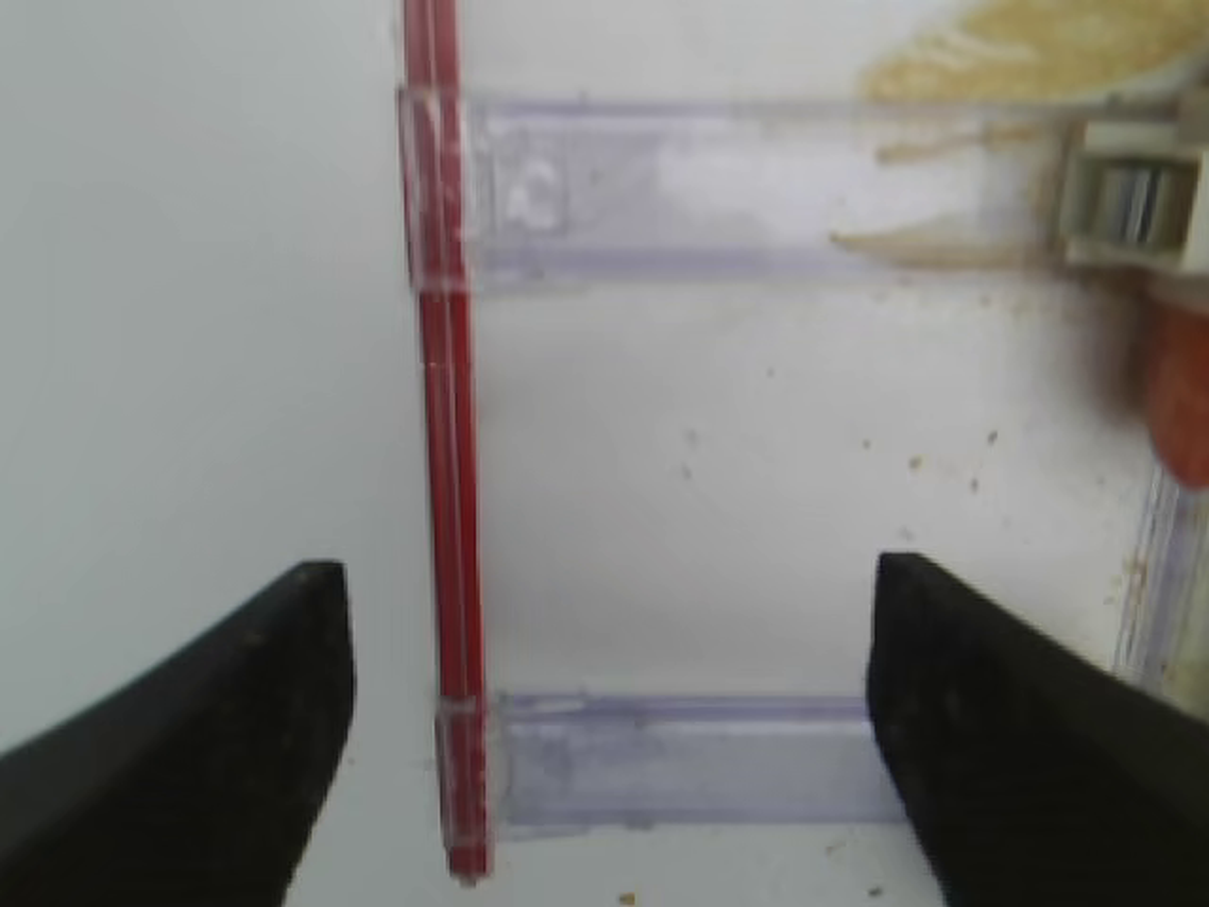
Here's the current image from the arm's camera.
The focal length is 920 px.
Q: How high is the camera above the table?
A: 0.199 metres
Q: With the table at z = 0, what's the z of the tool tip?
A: 0.092 metres
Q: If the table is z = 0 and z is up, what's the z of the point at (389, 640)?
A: 0.000 metres
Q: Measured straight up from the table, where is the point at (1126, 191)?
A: 0.027 metres
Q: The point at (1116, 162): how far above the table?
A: 0.018 metres
